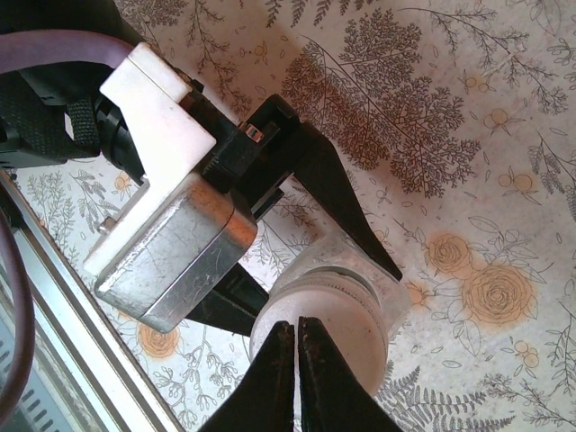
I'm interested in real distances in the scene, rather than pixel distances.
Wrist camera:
Measure how far the spot at pixel (522, 362) and the spot at pixel (177, 373) are from each other. Reply in plain English.
Roughly 261 mm in a straight line.
Range to the spot at pixel (346, 377)? Reply in plain English.
That's 62 mm.
How far away does the spot at pixel (34, 265) sit from the point where this was shot? Reply in plain English.
I'd estimate 326 mm.
depth from camera for the spot at pixel (245, 351)
Reply in plain English.
It's about 280 mm away.
For this image, determine the depth of the spot at pixel (427, 280). Reply in plain English.
Maybe 247 mm.
Please compare the spot at pixel (551, 61) and the spot at pixel (177, 373) and say which is nearer to the camera. Reply in plain English.
The closer one is the spot at pixel (551, 61).
From where this photo was taken, how far away is the spot at pixel (522, 362)? Reply in plain English.
It's roughly 233 mm from the lens.
